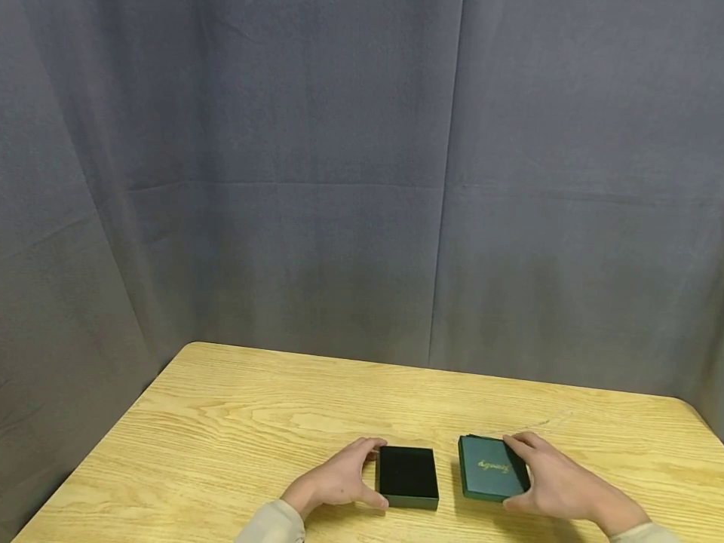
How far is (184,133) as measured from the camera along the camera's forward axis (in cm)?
58.3

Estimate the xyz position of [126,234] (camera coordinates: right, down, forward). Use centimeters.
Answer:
(-37.7, -6.5, 59.4)

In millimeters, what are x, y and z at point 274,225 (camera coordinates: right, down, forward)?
(-152, -88, 651)

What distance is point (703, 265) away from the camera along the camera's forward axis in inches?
23.44

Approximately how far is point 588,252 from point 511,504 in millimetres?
415

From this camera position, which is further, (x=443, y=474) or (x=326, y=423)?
(x=326, y=423)

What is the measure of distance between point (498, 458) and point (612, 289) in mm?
352

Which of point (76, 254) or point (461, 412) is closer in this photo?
point (76, 254)

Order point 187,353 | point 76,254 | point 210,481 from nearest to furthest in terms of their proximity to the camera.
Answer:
point 76,254 < point 210,481 < point 187,353

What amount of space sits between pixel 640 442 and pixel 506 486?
298 millimetres

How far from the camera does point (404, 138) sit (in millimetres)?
553

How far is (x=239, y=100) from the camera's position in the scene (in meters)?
0.555

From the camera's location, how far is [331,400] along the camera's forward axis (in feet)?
2.223

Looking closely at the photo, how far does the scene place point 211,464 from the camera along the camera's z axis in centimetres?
56.0

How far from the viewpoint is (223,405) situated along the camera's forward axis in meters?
0.658

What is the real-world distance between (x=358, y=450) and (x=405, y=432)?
0.447 ft

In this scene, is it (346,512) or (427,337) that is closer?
(346,512)

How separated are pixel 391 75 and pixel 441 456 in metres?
0.620

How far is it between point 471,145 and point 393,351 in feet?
1.435

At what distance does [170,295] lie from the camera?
72.3 centimetres

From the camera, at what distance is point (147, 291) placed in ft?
2.195

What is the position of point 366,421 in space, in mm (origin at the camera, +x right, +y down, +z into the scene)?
(6, 280, 642)

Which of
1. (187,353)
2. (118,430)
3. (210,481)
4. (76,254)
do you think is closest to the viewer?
(76,254)
